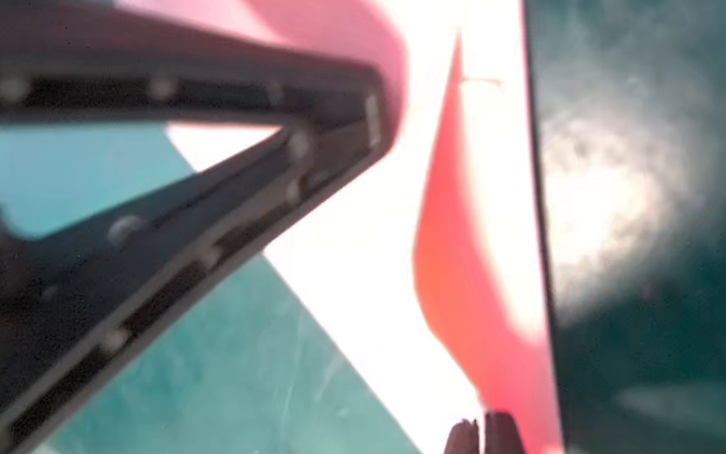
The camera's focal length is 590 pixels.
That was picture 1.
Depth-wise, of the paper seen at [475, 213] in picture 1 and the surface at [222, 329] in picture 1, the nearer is the paper seen at [475, 213] in picture 1.
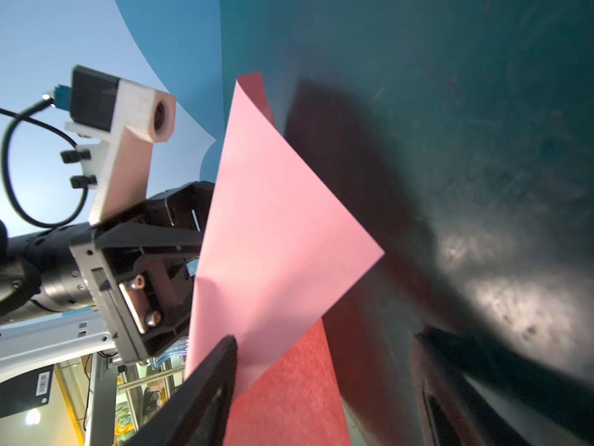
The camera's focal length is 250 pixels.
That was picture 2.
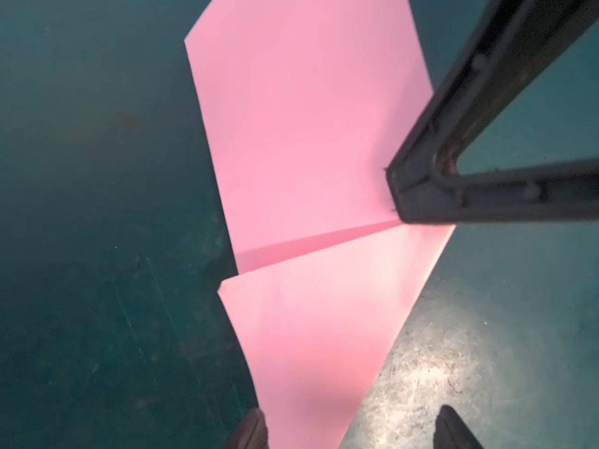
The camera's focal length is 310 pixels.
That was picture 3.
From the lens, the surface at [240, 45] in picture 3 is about 6.3 inches away.
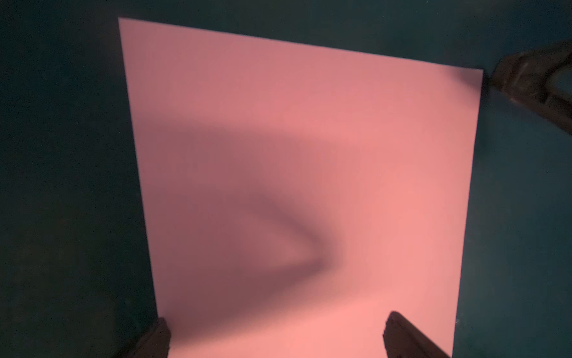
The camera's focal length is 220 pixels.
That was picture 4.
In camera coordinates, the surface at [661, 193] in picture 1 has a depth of 2.8 inches.
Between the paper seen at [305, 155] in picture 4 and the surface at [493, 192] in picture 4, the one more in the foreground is the paper seen at [305, 155] in picture 4.
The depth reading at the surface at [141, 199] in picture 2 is 7.6 inches.
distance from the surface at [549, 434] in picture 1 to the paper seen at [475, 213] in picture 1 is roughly 1.5 inches
